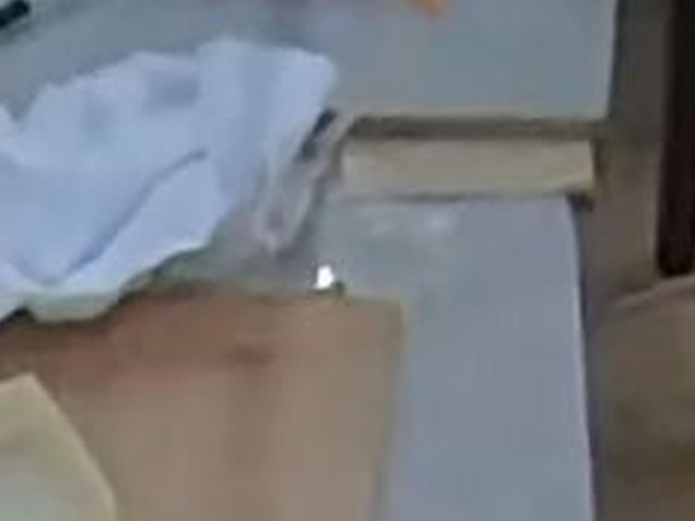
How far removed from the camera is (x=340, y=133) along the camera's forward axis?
0.859 m

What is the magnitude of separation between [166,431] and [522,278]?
0.521ft

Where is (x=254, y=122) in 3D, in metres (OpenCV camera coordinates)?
(-0.032, -0.048, 0.811)

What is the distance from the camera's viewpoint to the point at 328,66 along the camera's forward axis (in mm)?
889

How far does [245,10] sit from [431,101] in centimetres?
10.0

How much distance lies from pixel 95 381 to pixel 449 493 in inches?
5.49

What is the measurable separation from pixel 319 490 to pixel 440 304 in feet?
0.437

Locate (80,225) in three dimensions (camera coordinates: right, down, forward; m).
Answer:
(-0.091, -0.012, 0.793)

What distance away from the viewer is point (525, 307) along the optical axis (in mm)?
792

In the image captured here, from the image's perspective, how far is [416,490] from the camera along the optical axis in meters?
0.686

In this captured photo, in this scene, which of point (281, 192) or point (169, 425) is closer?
point (169, 425)

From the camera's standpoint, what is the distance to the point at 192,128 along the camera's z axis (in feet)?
2.755

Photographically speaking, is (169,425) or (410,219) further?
(410,219)

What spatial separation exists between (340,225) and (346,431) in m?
0.130

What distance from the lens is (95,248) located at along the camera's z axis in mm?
775

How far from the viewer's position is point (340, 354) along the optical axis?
74.2cm

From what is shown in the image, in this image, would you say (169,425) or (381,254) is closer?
(169,425)

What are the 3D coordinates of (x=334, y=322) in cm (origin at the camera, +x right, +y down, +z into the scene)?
(-0.4, 2.0, 75.4)

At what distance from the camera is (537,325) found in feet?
2.559

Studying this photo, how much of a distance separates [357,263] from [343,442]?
11.8 cm

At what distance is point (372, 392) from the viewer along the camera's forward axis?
730mm
